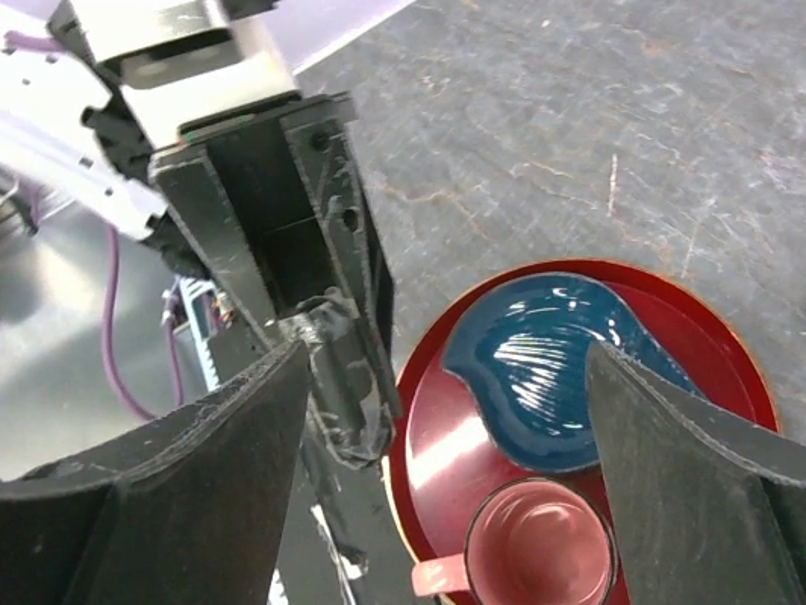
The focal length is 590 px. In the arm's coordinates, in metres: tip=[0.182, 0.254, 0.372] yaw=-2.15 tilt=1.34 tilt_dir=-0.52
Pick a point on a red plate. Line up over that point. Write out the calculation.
Red plate: at (443, 467)
Going straight down, the gripper lands at: (553, 481)
Offset right in the image ≈ -0.102 m
Offset up in the image ≈ 0.029 m
Image right, in the arm's axes = (cos(yaw), sin(yaw)) = (cos(-2.15), sin(-2.15)) = (-0.547, -0.837)
Image up, in the arm's axes = (-sin(yaw), cos(yaw)) = (0.837, -0.547)
Move = offset right * image right + offset up * image up = -0.102 * (-0.547, -0.837) + 0.029 * (0.837, -0.547) = (0.080, 0.070) m
Goal = tip + move = (0.182, 0.254) + (0.080, 0.070) = (0.262, 0.324) m
Distance to move = sqrt(0.080^2 + 0.070^2) = 0.106 m
Lined up before the move (within 0.02 m)? 0.106 >= 0.02, so no
